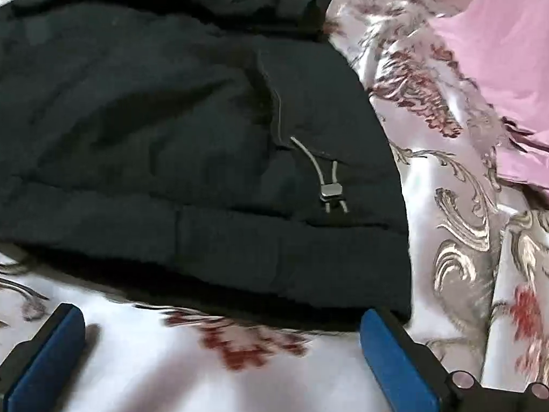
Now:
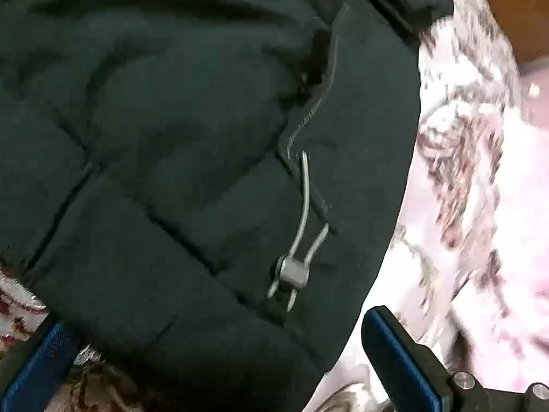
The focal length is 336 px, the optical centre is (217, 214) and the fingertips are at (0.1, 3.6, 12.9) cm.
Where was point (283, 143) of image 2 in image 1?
[275, 140]
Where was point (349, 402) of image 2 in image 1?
[456, 261]
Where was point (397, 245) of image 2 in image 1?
[409, 160]
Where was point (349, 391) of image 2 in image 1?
[448, 251]
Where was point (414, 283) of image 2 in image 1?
[437, 165]
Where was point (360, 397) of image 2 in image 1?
[462, 256]
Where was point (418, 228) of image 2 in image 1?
[419, 140]
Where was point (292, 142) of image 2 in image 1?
[280, 136]
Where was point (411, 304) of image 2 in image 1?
[445, 177]
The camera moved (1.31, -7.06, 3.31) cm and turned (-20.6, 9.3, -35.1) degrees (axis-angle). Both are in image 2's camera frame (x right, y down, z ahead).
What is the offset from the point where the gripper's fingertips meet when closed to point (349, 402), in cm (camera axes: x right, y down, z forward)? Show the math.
In image 1: (456, 261)
Lens distortion: significant, but it mostly cancels in the depth
With the camera's turn undone = (456, 261) rotated by (20.6, -9.3, 35.1) degrees = (349, 246)
Disparity in y = 246 − 402 = -156 px
Pixels from centre = 246 − 214 = 32 px
Depth = (focal length × move down − pixels from centre × move ahead) ÷ disparity = (336 × (-7.06) − 32 × 3.31) ÷ (-156) = (-2372.16 − 105.92) ÷ (-156) = -2478.08 ÷ (-156) = 15.9 cm
Right of the camera ≈ 7.6 cm
Down from the camera ≈ 10.7 cm
Offset = (right, down, depth) − fingertips = (7.6, 10.7, 15.9) − (0.1, 3.6, 12.9) = (7.5, 7.1, 3.0) cm
Between the fingers? no
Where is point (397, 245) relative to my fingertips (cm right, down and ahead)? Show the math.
In image 1: (409, 160)
Lens distortion: significant, but it mostly cancels in the depth
With the camera's turn undone = (409, 160) rotated by (20.6, -9.3, 35.1) degrees = (385, 150)
Disparity in y = 150 − 245 = -95 px
Pixels from centre = 150 − 214 = -64 px
Depth = (focal length × move down − pixels from centre × move ahead) ÷ disparity = (336 × (-7.06) − (-64) × 3.31) ÷ (-95) = (-2372.16 − (-211.84)) ÷ (-95) = -2160.32 ÷ (-95) = 22.7 cm
Right of the camera ≈ 13.6 cm
Down from the camera ≈ 2.3 cm
Offset = (right, down, depth) − fingertips = (13.6, 2.3, 22.7) − (0.1, 3.6, 12.9) = (13.5, -1.3, 9.8) cm
Between the fingers? no
